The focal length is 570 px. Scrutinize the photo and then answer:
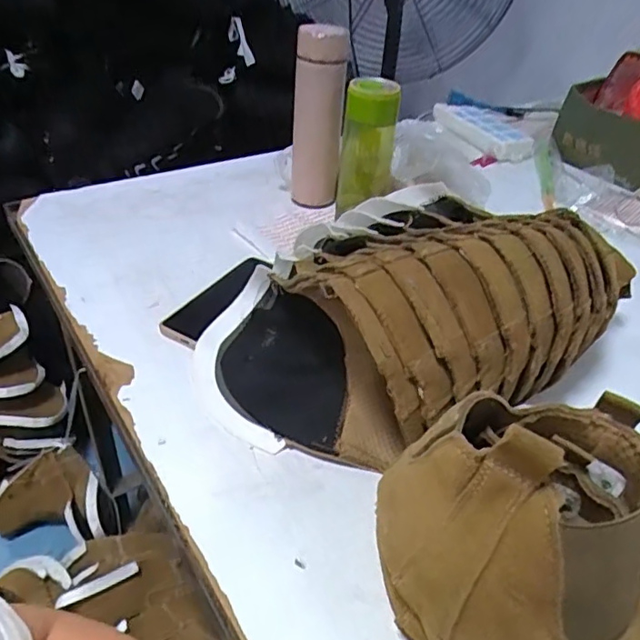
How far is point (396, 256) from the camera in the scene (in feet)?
1.41

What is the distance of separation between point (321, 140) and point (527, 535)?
643 millimetres

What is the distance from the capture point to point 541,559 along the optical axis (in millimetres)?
254

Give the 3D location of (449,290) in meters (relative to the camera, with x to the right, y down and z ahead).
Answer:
(0.094, -0.021, 0.413)

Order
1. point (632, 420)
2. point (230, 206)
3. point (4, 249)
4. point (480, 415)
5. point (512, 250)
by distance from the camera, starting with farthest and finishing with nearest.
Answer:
point (4, 249) → point (230, 206) → point (512, 250) → point (480, 415) → point (632, 420)

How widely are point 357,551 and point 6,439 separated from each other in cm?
111.1

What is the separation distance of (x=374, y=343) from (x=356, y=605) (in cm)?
17.3

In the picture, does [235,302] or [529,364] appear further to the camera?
[235,302]

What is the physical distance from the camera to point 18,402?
3.994 ft

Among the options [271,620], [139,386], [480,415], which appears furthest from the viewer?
[139,386]

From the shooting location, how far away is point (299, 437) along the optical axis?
1.572 ft

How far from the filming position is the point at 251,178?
909mm

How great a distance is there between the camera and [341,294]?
1.356ft

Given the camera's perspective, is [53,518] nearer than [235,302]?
No

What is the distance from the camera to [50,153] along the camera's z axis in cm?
148.3

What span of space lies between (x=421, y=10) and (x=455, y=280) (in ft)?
3.94

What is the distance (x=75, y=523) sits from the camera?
116.9 centimetres

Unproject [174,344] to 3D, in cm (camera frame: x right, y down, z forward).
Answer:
(-14.6, 2.4, 57.0)

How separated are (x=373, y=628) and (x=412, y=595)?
0.205ft

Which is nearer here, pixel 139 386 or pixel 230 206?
pixel 139 386

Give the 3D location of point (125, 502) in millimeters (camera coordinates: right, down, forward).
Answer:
(-444, 415, 1299)

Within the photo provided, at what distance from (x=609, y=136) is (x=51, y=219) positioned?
889 millimetres

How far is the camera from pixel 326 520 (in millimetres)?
424
